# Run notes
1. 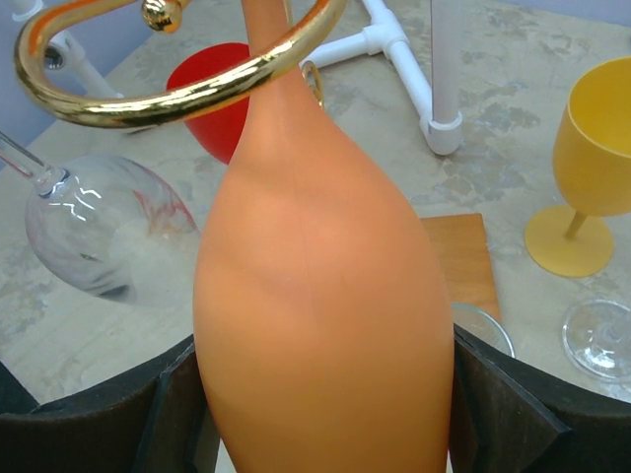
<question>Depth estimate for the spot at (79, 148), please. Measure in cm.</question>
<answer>~60.0 cm.</answer>
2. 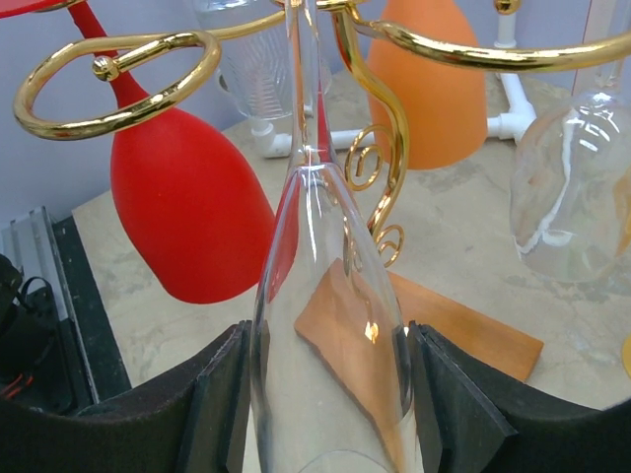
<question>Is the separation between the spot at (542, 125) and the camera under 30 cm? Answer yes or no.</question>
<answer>Yes.</answer>
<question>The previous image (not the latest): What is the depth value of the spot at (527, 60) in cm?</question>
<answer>~49.6 cm.</answer>
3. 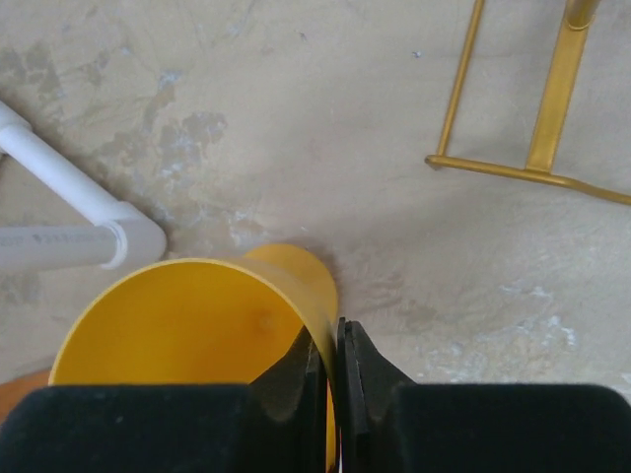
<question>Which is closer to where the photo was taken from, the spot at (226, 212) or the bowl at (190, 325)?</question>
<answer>The bowl at (190, 325).</answer>
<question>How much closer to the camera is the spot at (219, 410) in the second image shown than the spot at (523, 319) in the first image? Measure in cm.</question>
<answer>25.8 cm.</answer>
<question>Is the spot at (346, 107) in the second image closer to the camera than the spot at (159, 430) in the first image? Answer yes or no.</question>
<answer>No.</answer>
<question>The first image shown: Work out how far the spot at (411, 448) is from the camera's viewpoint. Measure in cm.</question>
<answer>~9.5 cm.</answer>
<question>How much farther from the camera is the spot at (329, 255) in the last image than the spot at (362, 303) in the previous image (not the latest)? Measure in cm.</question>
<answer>16.2 cm.</answer>
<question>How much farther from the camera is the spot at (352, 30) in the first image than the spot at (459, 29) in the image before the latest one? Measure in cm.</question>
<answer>34.2 cm.</answer>
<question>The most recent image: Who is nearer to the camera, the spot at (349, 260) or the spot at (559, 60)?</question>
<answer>The spot at (559, 60).</answer>
